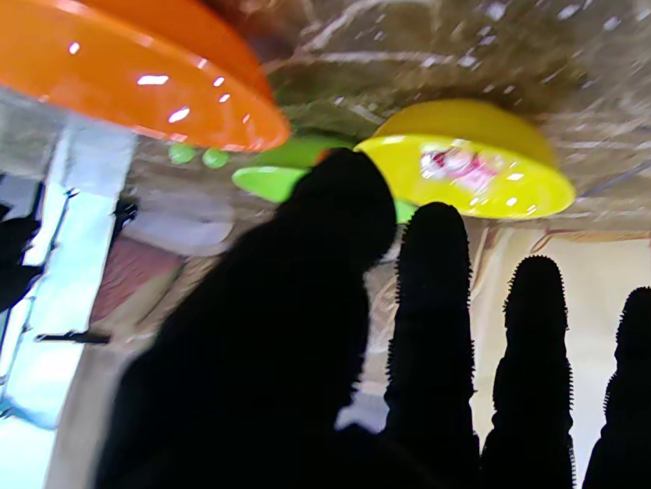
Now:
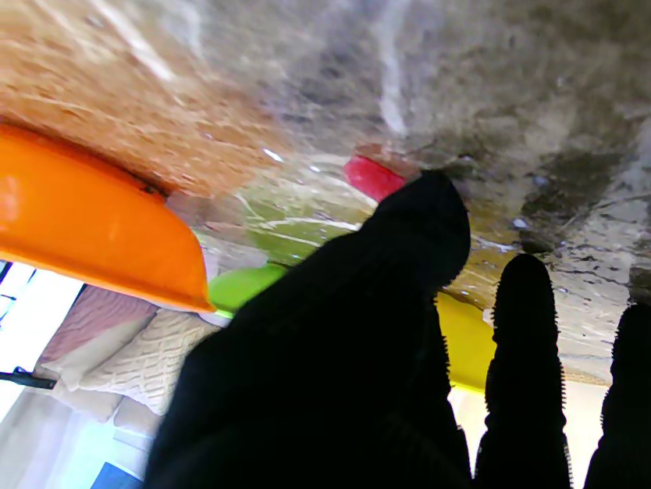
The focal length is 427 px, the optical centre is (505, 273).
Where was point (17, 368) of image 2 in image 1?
[71, 331]
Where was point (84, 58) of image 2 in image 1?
out of view
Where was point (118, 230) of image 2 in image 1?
[203, 36]
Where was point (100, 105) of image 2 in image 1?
out of view
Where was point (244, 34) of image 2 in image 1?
out of view
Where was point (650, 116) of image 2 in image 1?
out of view
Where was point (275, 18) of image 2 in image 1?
out of view
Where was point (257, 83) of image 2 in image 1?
out of view
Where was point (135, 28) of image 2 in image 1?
out of view
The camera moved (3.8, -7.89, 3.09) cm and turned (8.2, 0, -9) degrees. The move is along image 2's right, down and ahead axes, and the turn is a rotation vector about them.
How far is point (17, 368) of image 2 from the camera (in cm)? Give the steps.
Match in image 1: (71, 331)
Lens distortion: too large to triangulate
Depth by eye: about 70.7 cm
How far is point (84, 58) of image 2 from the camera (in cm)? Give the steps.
Match in image 1: out of view, so can't triangulate
Depth by eye: about 9.6 cm
